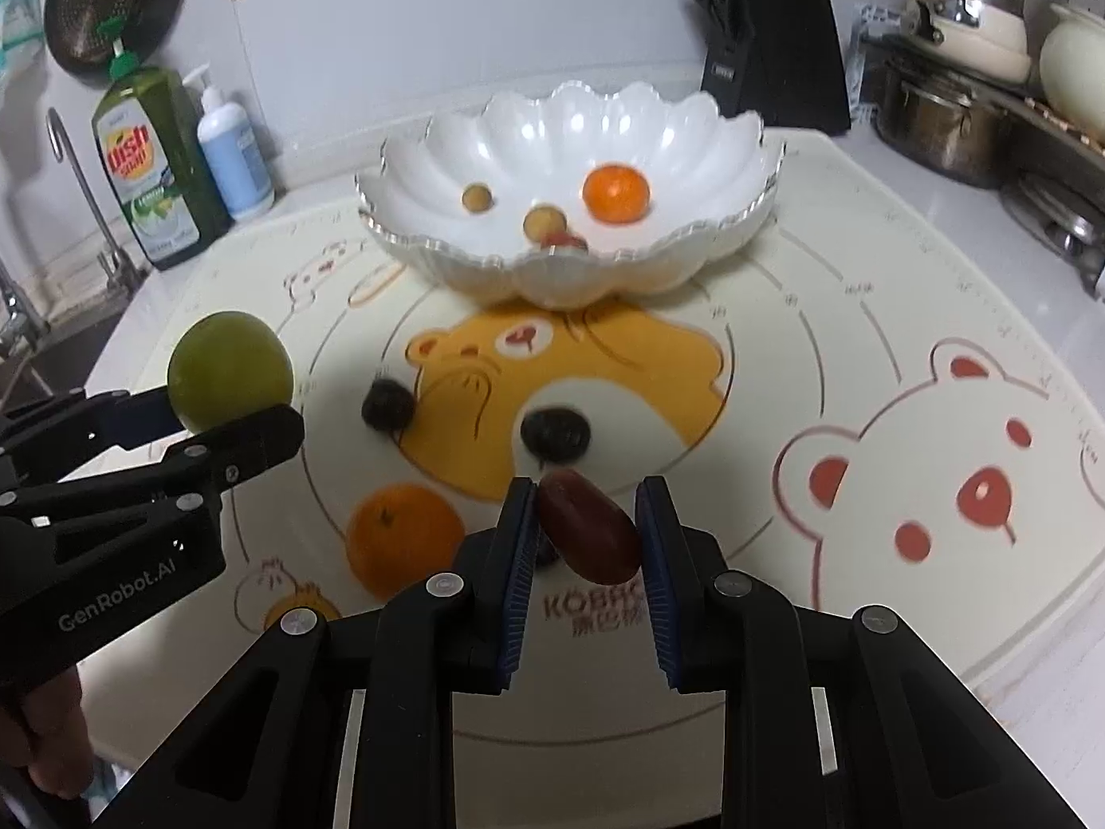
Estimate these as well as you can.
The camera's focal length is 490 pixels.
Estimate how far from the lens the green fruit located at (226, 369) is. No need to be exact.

5 in

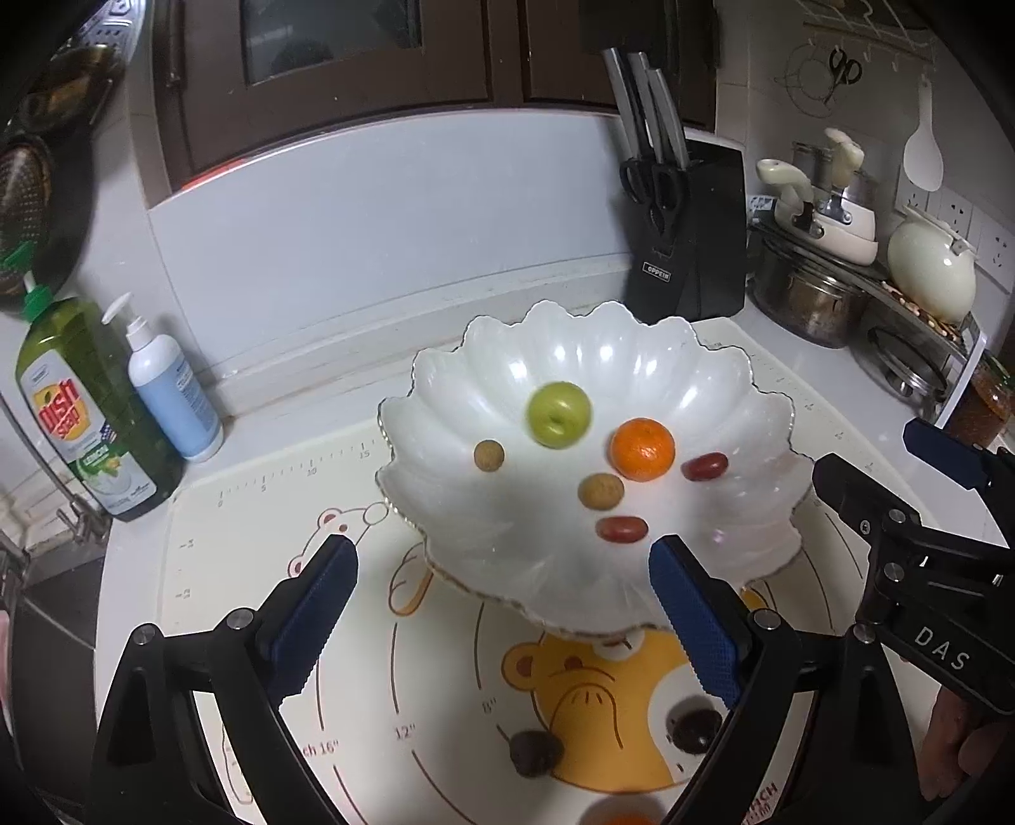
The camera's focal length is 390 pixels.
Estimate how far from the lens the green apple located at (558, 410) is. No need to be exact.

10 in

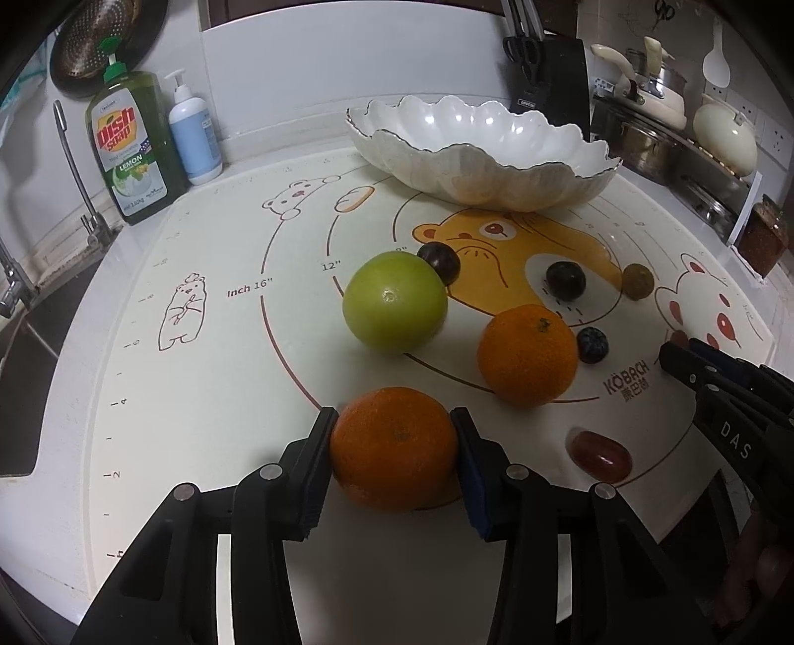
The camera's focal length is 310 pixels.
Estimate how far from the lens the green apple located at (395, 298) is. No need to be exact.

5 in

